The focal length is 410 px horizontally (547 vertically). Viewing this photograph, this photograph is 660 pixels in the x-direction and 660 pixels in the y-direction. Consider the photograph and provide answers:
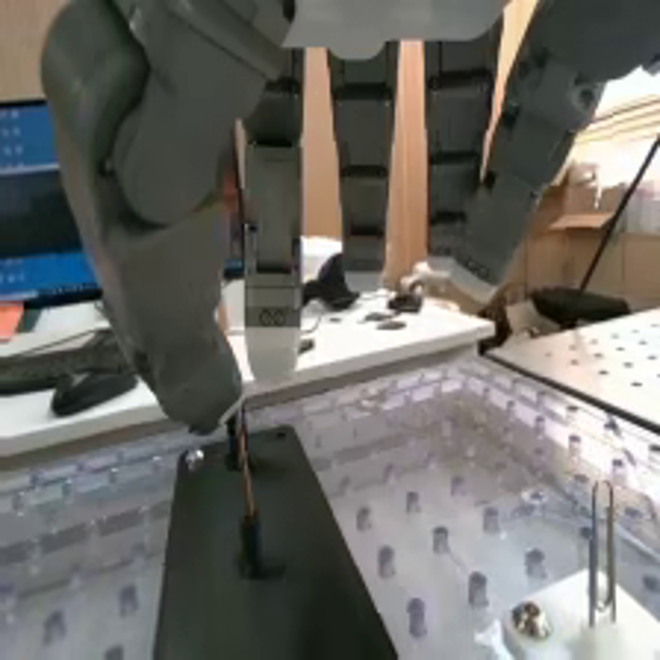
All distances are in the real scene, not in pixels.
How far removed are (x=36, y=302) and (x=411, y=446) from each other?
903 millimetres

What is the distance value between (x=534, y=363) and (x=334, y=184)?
91.10 inches

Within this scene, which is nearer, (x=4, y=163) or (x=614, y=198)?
(x=4, y=163)

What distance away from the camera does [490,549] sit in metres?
0.158

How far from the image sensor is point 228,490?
19.7cm

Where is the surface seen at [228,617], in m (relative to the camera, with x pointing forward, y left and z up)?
(0.132, 0.035, -0.072)

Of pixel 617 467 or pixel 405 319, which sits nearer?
pixel 617 467

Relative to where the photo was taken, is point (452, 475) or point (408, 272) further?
point (408, 272)

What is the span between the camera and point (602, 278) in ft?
8.265

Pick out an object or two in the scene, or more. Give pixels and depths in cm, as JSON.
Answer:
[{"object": "white block", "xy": [584, 637], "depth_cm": 11.0}, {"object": "black plate", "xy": [302, 567], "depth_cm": 14.9}]

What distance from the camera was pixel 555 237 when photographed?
116.21 inches

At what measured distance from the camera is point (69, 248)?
844 mm

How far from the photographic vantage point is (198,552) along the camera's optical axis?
161 millimetres

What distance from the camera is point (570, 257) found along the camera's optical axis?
2.821m

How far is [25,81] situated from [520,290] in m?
3.415

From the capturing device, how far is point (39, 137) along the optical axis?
831 mm

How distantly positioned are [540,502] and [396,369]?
1.634ft

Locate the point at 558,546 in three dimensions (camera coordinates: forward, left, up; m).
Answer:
(0.156, -0.087, -0.064)
